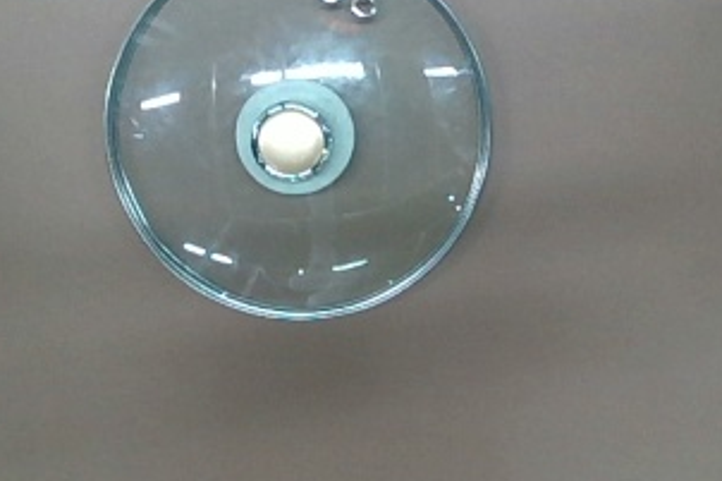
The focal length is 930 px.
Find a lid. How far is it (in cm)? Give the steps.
Location: (300, 96)
Edge pixels: (108, 128), (488, 128)
Span in pixels = 488 − 108 = 380 px
Real span ≈ 23.6 cm
Depth = focal length × real span ÷ span in pixels = 930 × 23.6 ÷ 380 = 57.8 cm
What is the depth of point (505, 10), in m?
0.57
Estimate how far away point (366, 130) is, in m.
0.57
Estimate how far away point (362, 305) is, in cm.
59.2
